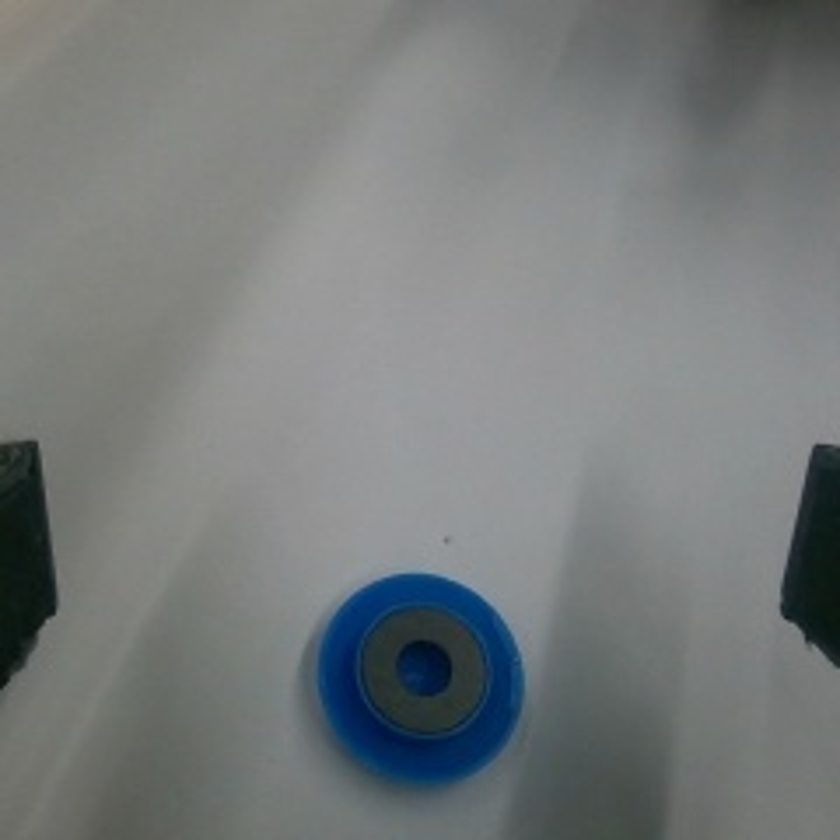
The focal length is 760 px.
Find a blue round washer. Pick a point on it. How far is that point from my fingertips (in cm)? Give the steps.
Where the fingertips would meet: pixel (415, 470), depth ~ 11.4 cm
Blue round washer: pixel (414, 757), depth ~ 10.3 cm
Forward = object depth - fingertip depth = 10.3 - 11.4 = -1.1 cm
Right of the fingertips ~ -0.1 cm
Down from the fingertips ~ 3.8 cm
Straight-line distance = sqrt(forward**2 + right**2 + down**2) = sqrt((-1.1)**2 + (-0.1)**2 + 3.8**2) = 4.0 cm
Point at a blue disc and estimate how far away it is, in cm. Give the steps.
Location: (418, 656)
Edge pixels: (421, 575), (421, 782)
Size in the image = 782 - 575 = 207 px
Real size ~ 2.9 cm
Distance = focal length * real size / size in the image = 760 * 2.9 / 207 = 10.6 cm
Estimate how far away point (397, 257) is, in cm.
16.5
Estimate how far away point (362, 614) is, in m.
0.112
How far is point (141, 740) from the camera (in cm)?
10.9
